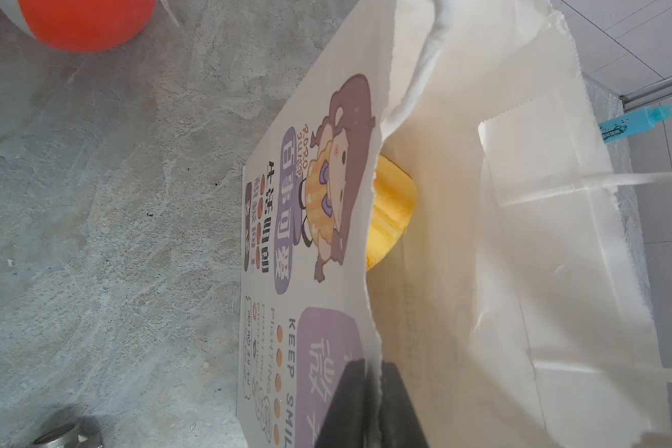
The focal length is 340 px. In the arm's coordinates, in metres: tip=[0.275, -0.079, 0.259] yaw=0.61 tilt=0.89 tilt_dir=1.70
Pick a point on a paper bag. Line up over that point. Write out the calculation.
Paper bag: pixel (502, 290)
Going straight down, the gripper lands at: (317, 357)
Gap right in the image ≈ 0.134 m
Gap up in the image ≈ 0.021 m
Image right, in the arm's axes = (cos(yaw), sin(yaw)) = (cos(0.61), sin(0.61)) = (0.820, 0.573)
Image up, in the arm's axes = (-sin(yaw), cos(yaw)) = (-0.573, 0.820)
Move = gap right × image right + gap up × image up = 0.134 × (0.820, 0.573) + 0.021 × (-0.573, 0.820) = (0.098, 0.094) m
New position = tip + move = (0.275, -0.079) + (0.098, 0.094) = (0.373, 0.015) m
Length of the move = √(0.098² + 0.094²) = 0.136 m
Lined up before moving (within 0.02 m)? 0.136 ≥ 0.02, so no
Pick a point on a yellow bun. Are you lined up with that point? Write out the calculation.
Yellow bun: pixel (397, 192)
Going straight down, the gripper lands at: (317, 357)
Gap right in the image ≈ 0.099 m
Gap up in the image ≈ 0.092 m
Image right, in the arm's axes = (cos(yaw), sin(yaw)) = (cos(0.61), sin(0.61)) = (0.820, 0.573)
Image up, in the arm's axes = (-sin(yaw), cos(yaw)) = (-0.573, 0.820)
Move = gap right × image right + gap up × image up = 0.099 × (0.820, 0.573) + 0.092 × (-0.573, 0.820) = (0.028, 0.132) m
New position = tip + move = (0.275, -0.079) + (0.028, 0.132) = (0.303, 0.053) m
Length of the move = √(0.028² + 0.132²) = 0.135 m
Lined up (within 0.02 m)? 0.135 ≥ 0.02, so no
